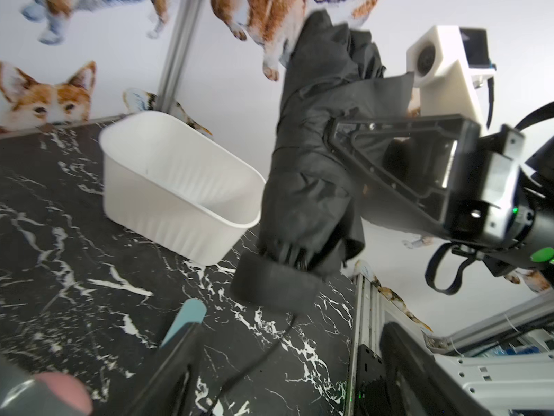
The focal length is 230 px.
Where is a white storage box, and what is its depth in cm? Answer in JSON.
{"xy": [191, 231], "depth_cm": 35.2}
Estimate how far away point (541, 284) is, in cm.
54.8
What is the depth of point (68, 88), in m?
0.43
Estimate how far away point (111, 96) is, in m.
0.51
